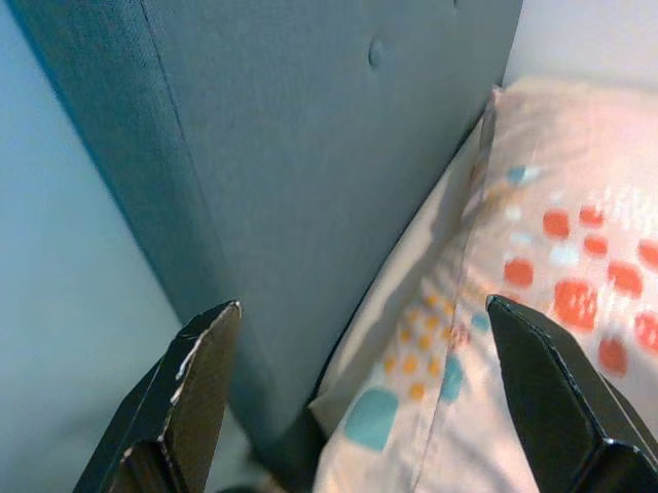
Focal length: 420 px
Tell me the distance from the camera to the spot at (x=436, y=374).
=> Around 336 mm
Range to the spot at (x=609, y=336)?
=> Around 323 mm
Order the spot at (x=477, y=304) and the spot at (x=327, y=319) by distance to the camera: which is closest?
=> The spot at (x=477, y=304)
